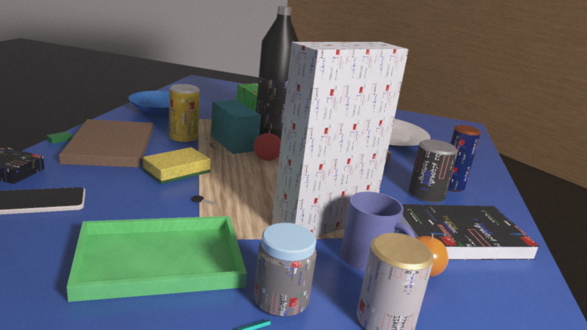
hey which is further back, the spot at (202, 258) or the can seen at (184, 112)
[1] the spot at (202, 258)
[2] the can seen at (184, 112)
2
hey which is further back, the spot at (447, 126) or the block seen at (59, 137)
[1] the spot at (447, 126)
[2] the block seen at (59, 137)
1
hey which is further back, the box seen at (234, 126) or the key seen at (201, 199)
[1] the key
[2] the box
2
